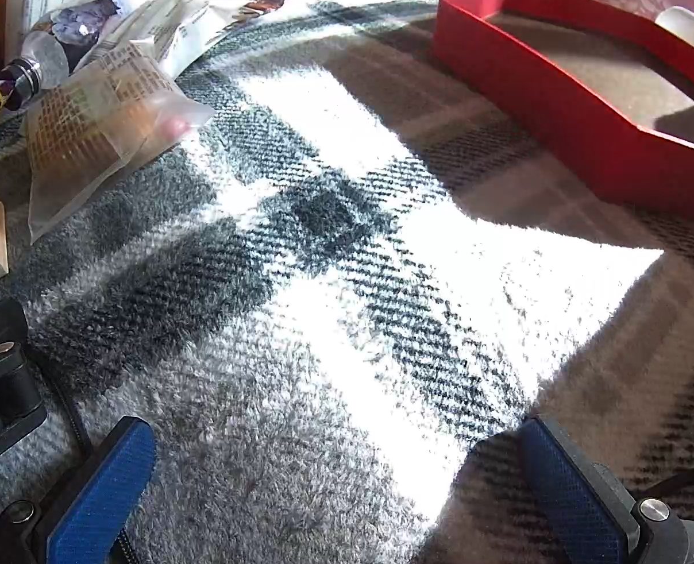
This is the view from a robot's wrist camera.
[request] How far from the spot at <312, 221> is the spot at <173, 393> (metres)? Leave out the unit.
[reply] 0.084
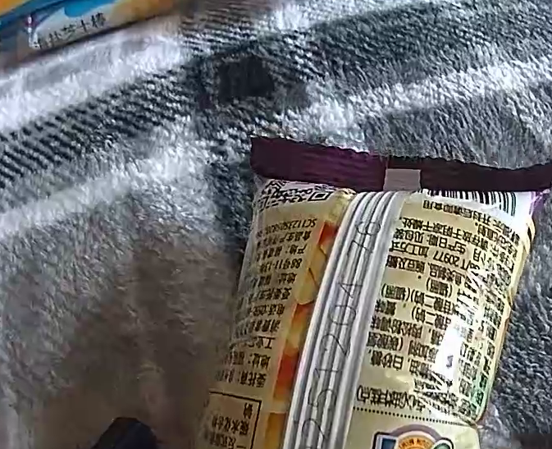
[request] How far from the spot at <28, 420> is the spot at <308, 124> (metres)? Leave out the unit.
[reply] 0.148
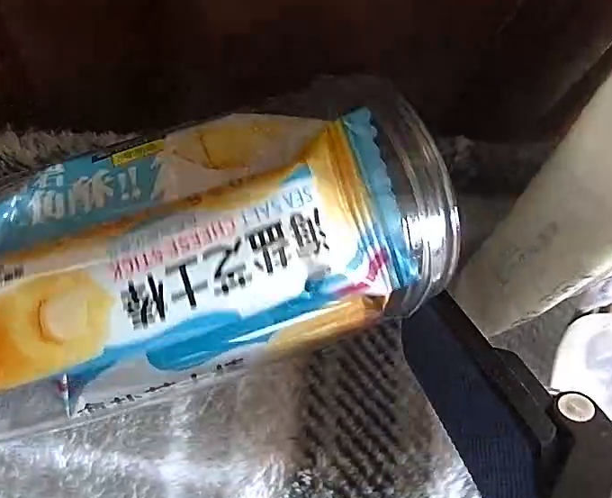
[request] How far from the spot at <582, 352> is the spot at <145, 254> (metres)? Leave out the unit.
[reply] 0.143
